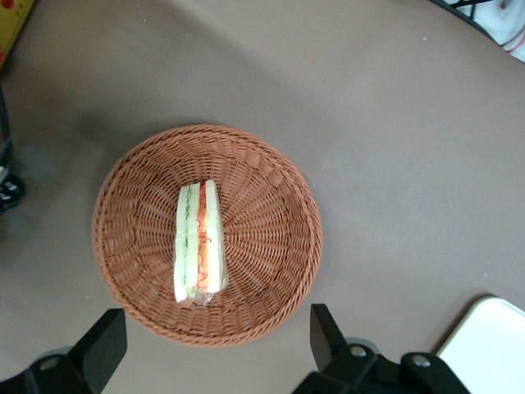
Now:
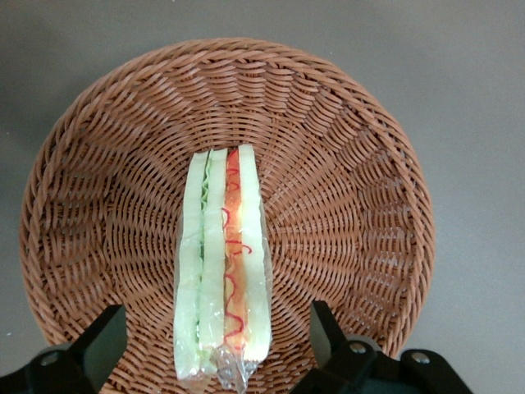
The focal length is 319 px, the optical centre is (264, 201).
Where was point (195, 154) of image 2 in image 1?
[182, 187]
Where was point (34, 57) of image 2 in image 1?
[86, 136]
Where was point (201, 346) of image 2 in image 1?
[186, 287]
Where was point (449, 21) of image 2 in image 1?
[333, 88]
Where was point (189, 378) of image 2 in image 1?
[182, 301]
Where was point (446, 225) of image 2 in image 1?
[345, 214]
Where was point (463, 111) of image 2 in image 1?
[348, 142]
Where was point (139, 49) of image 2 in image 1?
[145, 125]
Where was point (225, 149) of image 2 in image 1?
[199, 183]
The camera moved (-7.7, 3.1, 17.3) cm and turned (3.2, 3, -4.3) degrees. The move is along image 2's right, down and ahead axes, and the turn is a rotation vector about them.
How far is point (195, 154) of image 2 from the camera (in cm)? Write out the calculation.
In image 1: (182, 187)
Lens distortion: small
With the camera's turn undone = (182, 187) rotated by (-3.2, -3, 4.3) degrees = (165, 198)
Parallax in y = 198 - 154 = 44 px
Pixels from centre = 198 - 201 = -3 px
Depth = (focal length · move down - pixels from centre · move ahead) / parallax = (319 · 3.1 - (-3) · 17.3) / 44 = (988.9 - (-51.9)) / 44 = 1040.8 / 44 = 23.7 cm
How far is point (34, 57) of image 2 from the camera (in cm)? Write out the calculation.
In image 1: (86, 136)
Lens distortion: small
With the camera's turn undone = (86, 136) rotated by (-3.2, -3, 4.3) degrees = (70, 139)
Parallax in y = 139 - 57 = 82 px
Pixels from centre = 139 - 201 = -62 px
Depth = (focal length · move down - pixels from centre · move ahead) / parallax = (319 · 3.1 - (-62) · 17.3) / 82 = (988.9 - (-1072.6)) / 82 = 2061.5 / 82 = 25.1 cm
